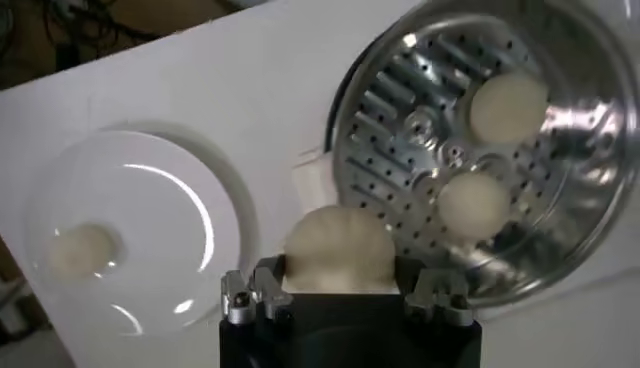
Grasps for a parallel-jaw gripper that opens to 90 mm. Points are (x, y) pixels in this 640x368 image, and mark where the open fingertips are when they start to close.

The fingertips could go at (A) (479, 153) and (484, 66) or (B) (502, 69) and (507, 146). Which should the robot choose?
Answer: B

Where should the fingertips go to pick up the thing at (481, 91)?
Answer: [[502, 151], [503, 65]]

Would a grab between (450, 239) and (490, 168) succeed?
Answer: Yes

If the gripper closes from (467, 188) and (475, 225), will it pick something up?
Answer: No

